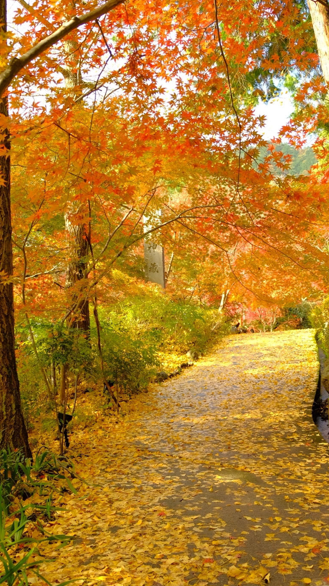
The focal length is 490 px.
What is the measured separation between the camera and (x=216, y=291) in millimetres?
14036

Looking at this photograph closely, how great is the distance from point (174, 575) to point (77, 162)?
367 cm

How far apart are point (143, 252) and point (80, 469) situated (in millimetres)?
10305

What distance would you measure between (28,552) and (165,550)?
2.87 feet

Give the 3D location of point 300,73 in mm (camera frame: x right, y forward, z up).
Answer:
(3135, 11099, 5058)

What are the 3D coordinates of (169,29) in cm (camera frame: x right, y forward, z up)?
(6, 628, 344)

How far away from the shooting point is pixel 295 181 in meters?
6.49

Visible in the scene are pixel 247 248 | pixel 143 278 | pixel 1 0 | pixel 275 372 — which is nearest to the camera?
pixel 1 0

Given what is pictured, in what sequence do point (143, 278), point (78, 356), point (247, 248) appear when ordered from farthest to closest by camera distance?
point (143, 278), point (247, 248), point (78, 356)

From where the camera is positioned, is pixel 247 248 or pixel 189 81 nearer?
pixel 189 81

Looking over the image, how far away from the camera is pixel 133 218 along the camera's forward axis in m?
8.50

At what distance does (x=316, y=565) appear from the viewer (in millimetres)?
2811

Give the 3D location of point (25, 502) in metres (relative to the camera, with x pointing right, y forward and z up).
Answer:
(-1.08, 3.78, -1.62)

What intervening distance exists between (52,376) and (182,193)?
9.53 metres

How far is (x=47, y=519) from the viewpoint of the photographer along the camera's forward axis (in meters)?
3.59

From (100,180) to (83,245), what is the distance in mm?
2687

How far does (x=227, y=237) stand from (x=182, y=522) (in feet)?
21.3

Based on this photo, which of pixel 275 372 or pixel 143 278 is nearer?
pixel 275 372

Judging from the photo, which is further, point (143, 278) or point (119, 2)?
point (143, 278)

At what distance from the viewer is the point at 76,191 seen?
493 centimetres

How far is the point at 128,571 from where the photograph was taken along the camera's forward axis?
2860 mm

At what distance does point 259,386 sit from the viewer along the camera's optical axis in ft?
27.4

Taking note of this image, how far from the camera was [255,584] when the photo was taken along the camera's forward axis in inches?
104
